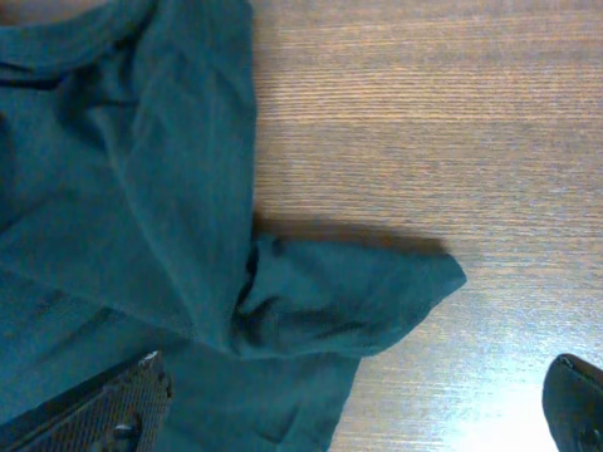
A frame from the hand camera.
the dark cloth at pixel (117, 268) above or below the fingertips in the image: above
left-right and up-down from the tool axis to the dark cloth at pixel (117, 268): left: 16 cm, then down: 7 cm
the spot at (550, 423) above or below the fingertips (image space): below
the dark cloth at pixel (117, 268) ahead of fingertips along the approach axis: 16 cm
